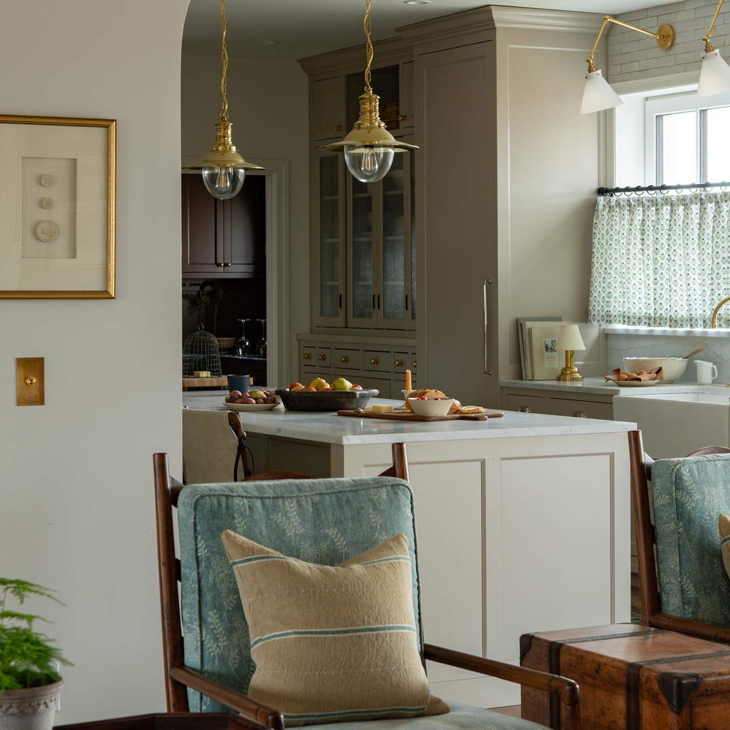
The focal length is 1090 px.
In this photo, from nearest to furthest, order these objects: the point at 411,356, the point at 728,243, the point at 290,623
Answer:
1. the point at 290,623
2. the point at 728,243
3. the point at 411,356

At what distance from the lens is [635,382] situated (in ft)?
16.7

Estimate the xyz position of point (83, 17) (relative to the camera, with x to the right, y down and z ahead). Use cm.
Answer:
(-69, -85, 267)

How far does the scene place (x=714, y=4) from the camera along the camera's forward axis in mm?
5156

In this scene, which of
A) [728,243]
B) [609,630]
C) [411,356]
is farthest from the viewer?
[411,356]

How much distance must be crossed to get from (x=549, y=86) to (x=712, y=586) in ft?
12.2

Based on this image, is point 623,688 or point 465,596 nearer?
point 623,688

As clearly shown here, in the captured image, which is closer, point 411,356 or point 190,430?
point 190,430

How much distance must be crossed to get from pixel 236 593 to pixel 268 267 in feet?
16.9

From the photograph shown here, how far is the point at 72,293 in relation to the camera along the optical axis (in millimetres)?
2678

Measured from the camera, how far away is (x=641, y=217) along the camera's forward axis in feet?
18.2

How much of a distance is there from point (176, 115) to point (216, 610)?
1320mm

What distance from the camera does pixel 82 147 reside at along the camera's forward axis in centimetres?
267

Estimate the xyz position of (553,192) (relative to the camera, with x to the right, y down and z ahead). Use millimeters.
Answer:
(982, -901, 5707)

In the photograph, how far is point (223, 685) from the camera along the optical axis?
6.32 feet

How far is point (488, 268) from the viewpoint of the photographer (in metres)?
5.61

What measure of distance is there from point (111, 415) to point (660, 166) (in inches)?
155

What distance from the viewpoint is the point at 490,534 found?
345cm

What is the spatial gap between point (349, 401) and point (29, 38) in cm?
191

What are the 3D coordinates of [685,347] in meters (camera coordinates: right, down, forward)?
(1.58, -0.09, 5.41)

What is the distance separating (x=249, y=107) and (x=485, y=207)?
2.05 meters

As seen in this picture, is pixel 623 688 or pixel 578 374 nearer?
pixel 623 688

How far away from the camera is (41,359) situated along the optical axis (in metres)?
2.67
